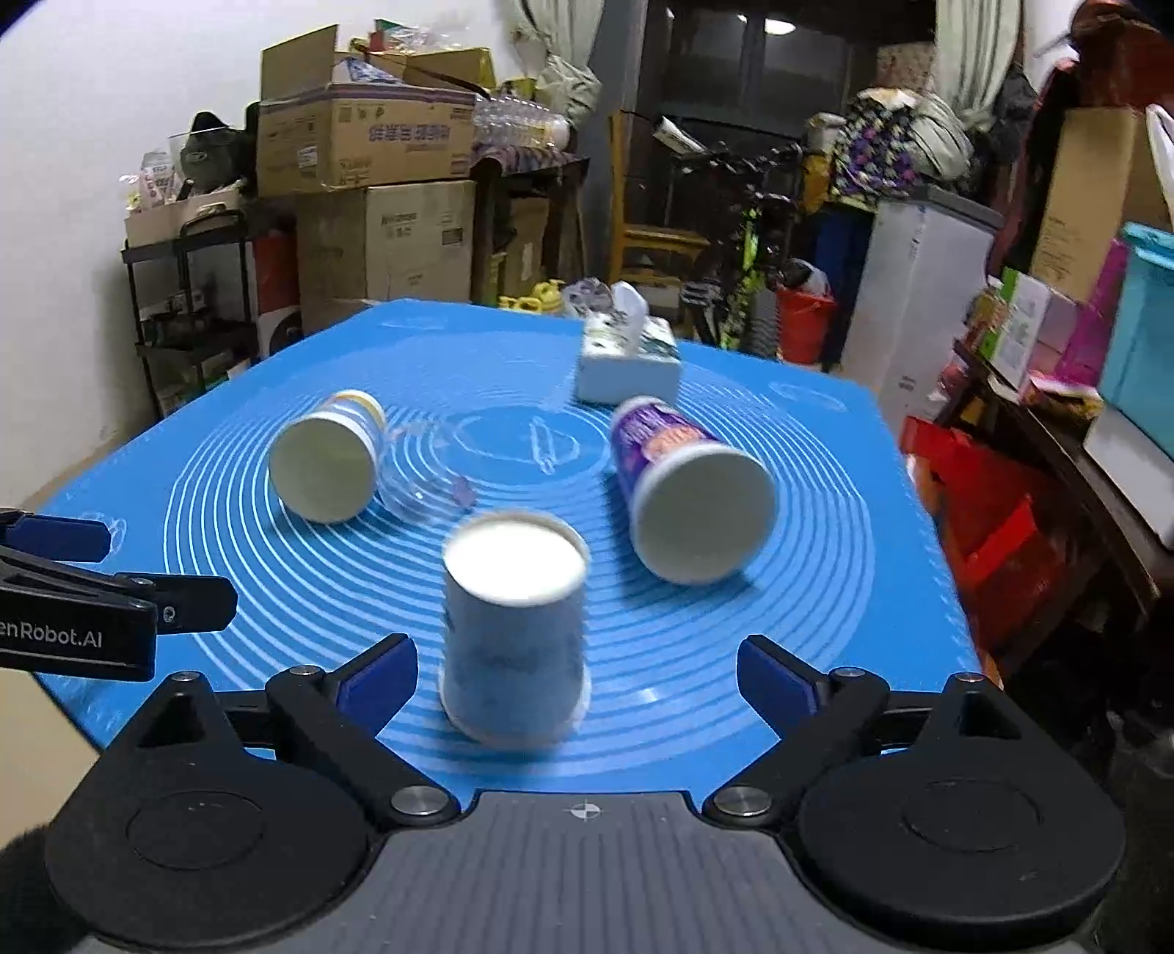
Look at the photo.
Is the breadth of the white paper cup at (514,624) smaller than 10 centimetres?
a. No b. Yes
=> b
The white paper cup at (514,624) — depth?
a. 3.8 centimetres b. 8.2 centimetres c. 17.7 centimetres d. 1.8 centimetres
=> c
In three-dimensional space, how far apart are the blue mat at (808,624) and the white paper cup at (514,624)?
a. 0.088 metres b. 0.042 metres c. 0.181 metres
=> c
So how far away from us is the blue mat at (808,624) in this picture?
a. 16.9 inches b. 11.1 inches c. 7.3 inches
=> b
